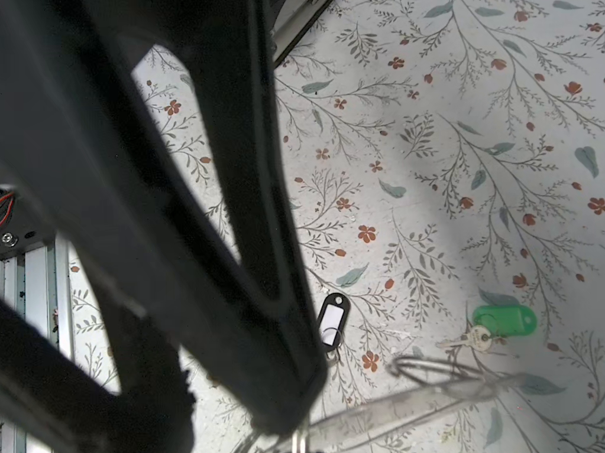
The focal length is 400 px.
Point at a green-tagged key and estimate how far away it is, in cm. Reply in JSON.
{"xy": [510, 320], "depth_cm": 31.2}
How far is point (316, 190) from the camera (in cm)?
38.0
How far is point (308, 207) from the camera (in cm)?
37.4
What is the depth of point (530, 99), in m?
0.398
